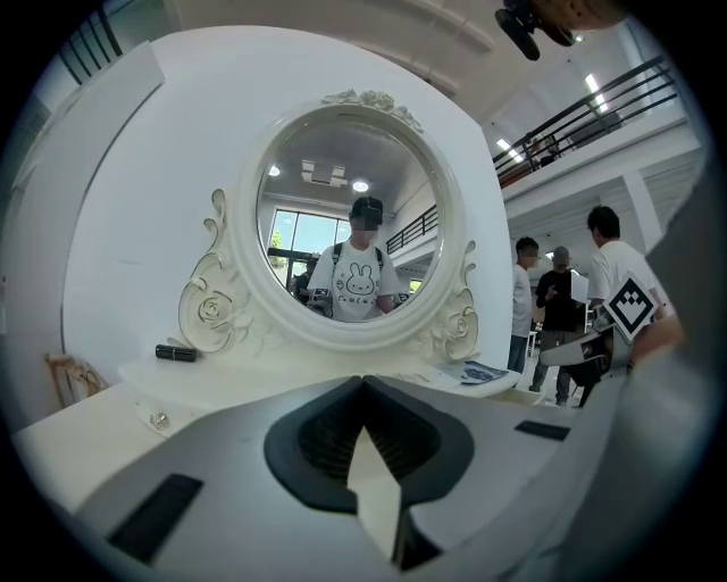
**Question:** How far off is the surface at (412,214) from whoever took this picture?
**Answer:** 0.419m.

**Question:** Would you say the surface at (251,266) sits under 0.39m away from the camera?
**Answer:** Yes.

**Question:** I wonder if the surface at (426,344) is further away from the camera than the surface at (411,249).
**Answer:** No.

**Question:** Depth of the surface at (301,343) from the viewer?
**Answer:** 0.282m.

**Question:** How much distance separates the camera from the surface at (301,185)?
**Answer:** 0.346m.

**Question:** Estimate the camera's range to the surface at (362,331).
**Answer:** 0.304m.

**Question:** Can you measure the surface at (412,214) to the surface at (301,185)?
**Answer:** 0.284m.

